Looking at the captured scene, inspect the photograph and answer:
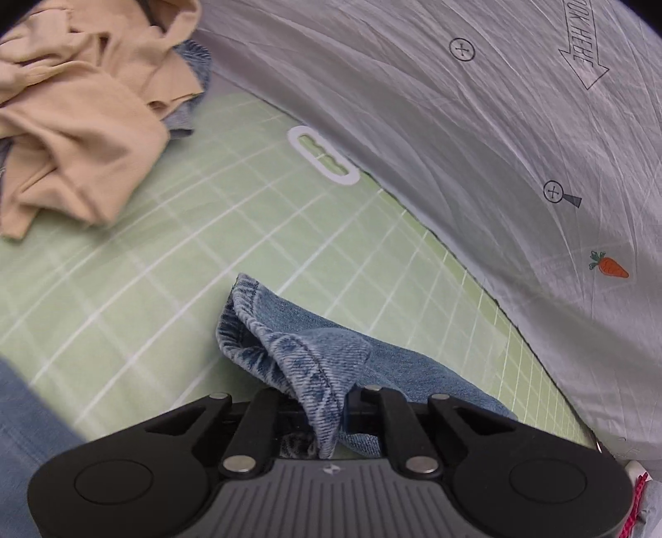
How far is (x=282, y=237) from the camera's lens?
249 mm

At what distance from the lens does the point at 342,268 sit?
0.882ft

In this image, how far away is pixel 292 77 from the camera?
11.55 inches

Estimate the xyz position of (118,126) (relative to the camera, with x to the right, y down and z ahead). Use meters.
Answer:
(-0.142, -0.117, 0.146)

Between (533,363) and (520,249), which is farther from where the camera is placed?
(533,363)

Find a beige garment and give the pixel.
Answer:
[82, 123]

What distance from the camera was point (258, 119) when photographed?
29.7cm

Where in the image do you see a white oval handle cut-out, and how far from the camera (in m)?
(322, 154), 0.322 m

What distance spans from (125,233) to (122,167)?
1.91 inches

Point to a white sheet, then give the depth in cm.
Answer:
[496,123], 25.9 cm

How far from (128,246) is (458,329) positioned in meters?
0.32

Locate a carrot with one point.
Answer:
[610, 264]

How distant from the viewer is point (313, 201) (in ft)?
0.93

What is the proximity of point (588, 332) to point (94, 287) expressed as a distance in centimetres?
58.4

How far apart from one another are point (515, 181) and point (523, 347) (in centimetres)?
24.5

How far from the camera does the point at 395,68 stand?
259mm

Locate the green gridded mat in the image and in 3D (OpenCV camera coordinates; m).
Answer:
(165, 290), at (-0.109, -0.006, 0.184)

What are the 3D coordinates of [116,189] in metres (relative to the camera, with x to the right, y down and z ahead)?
(-0.137, -0.071, 0.154)

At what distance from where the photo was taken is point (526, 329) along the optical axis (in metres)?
0.40

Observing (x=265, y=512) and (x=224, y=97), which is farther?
(x=224, y=97)

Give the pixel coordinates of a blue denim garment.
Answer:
(315,356)

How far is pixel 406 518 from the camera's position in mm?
44

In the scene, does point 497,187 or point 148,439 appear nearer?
point 148,439
